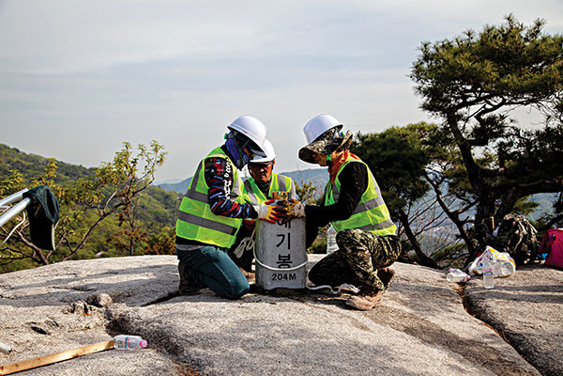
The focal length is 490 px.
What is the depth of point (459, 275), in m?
5.99
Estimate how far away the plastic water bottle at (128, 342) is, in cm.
336.3
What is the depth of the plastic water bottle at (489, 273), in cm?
565.8
